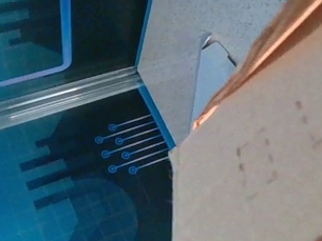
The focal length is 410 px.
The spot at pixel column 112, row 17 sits 79.7 cm from the camera.
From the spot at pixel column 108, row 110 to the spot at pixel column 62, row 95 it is 10.4 cm.
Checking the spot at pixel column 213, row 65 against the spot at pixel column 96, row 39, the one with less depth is the spot at pixel column 213, row 65.
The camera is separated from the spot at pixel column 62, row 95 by 91.6 cm.
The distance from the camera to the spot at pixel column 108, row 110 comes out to 94.3 cm.
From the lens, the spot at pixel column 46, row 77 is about 86.8 cm away.
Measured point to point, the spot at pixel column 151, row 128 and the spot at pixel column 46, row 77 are 25.0 cm apart.
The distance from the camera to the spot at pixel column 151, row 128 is 93.9 cm.
